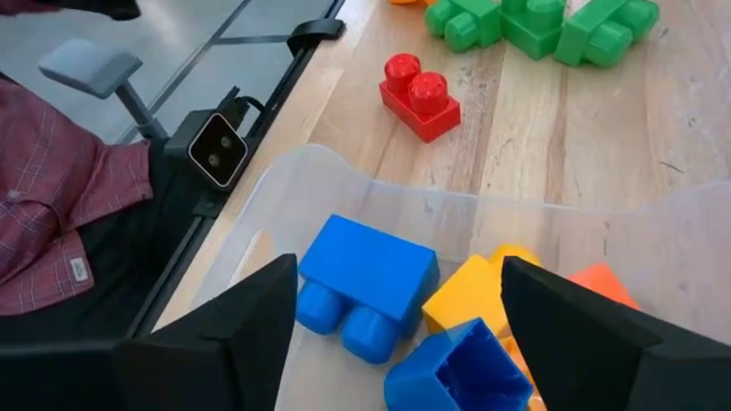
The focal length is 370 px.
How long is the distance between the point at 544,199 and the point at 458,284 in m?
0.09

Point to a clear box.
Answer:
(344,199)

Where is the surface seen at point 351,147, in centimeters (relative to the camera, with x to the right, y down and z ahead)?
(-1.2, -4.6, 28.3)

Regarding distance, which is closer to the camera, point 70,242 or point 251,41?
point 70,242

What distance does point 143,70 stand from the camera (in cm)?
222.0

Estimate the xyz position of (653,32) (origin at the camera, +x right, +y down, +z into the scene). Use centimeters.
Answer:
(21.3, -13.0, 27.1)

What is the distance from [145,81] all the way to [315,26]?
2.23 meters

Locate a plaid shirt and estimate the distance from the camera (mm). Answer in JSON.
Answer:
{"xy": [57, 194], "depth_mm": 516}

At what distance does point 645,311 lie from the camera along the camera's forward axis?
0.17 meters

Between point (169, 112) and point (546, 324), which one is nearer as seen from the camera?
point (546, 324)

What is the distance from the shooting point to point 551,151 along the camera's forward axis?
237 millimetres

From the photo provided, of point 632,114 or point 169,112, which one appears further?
point 169,112

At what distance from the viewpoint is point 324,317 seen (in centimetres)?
18.2

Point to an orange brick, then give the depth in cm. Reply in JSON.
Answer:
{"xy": [474, 299], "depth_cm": 16.2}

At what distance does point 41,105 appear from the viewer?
0.55 metres

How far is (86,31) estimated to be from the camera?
269.5 cm

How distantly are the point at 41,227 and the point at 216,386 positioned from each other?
608mm

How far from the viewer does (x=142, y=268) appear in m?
0.56

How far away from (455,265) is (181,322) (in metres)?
0.17

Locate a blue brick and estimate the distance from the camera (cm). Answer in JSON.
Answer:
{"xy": [368, 277], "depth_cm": 17.9}

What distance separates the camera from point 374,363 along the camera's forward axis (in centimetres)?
17.3
